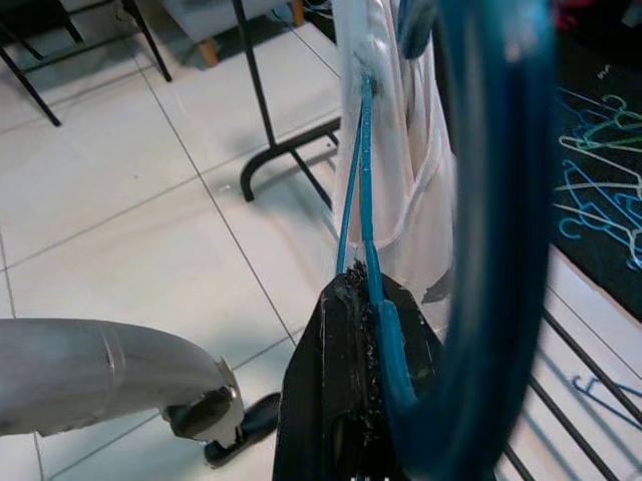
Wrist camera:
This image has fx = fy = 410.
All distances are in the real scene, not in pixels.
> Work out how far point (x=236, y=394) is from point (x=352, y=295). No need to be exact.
About 52 centimeters, straight-line.
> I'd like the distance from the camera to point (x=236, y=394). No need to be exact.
Maybe 55 centimeters.
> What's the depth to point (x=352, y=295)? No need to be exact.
Close to 8 centimeters.
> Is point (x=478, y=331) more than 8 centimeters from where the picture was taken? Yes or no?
no
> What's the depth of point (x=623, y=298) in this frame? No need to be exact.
Depth: 82 centimeters.
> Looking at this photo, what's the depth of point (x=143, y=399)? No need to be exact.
The camera is 41 centimeters from point (x=143, y=399).
